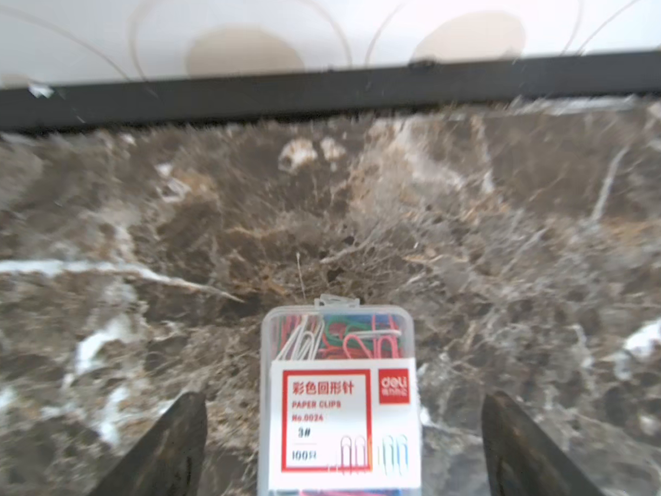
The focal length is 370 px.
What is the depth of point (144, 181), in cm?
15.4
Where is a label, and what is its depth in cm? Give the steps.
Pixel: (345, 441)
Edge pixels: (271, 426), (419, 423)
Span in pixels = √((419 − 271)² + (426 − 423)²) = 148 px
Real span ≈ 4.8 cm
Distance = focal length × real span ÷ span in pixels = 370 × 4.8 ÷ 148 = 12.0 cm
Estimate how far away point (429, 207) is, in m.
0.15
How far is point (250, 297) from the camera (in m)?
0.15
